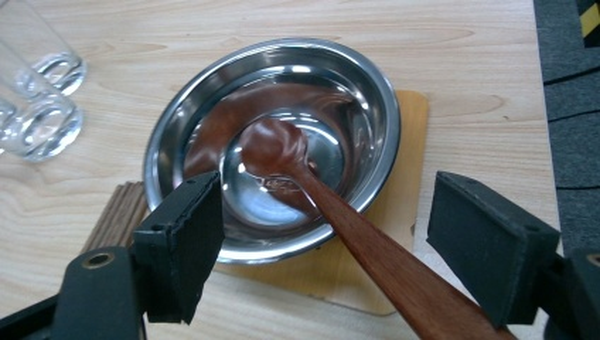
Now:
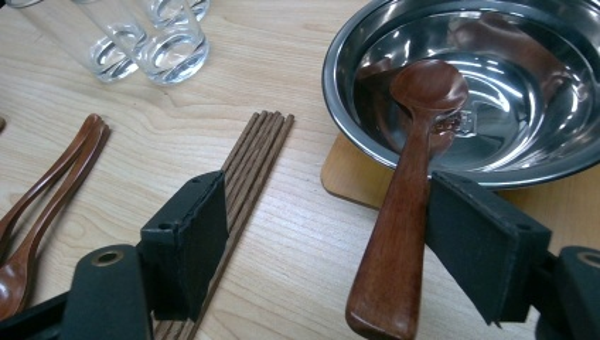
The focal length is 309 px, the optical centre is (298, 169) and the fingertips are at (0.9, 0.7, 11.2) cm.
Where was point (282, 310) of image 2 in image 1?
out of view
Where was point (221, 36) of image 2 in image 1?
[95, 103]
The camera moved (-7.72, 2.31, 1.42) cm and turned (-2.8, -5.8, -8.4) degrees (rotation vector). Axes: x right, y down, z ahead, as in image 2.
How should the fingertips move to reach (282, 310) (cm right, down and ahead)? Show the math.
Match in image 1: out of view, so can't triangulate
Depth by eye ≈ 15.8 cm
Right of the camera = (x - centre x) * depth / focal length = (282 - 298) * 15.8 / 309 = -0.8 cm
Down from the camera = (y - centre y) * depth / focal length = (310 - 169) * 15.8 / 309 = 7.2 cm
From the fingertips = (right, down, depth) - fingertips = (-0.8, 7.2, 15.8) - (0.9, 0.7, 11.2) = (-1.7, 6.5, 4.6) cm
Would closing now pinch that exact spot? no
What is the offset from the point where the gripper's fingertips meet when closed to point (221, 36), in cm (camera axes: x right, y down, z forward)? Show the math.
Match in image 1: (95, 103)
Lens distortion: small
Without the rotation = (95, 103) rotated by (2.8, 5.8, 8.4) degrees = (147, 66)
Parallax in x = 147 - 221 = -74 px
Pixels from centre = 147 - 298 = -151 px
Depth = (focal length * move right - pixels from centre * move ahead) / parallax = (309 * (-7.72) - (-151) * 1.42) / (-74) = (-2385.48 - (-214.42)) / (-74) = -2171.06 / (-74) = 29.3 cm
Right of the camera ≈ -7.4 cm
Down from the camera ≈ -12.8 cm
From the fingertips = (right, down, depth) - fingertips = (-7.4, -12.8, 29.3) - (0.9, 0.7, 11.2) = (-8.3, -13.5, 18.1) cm
Would closing now pinch that exact spot? no
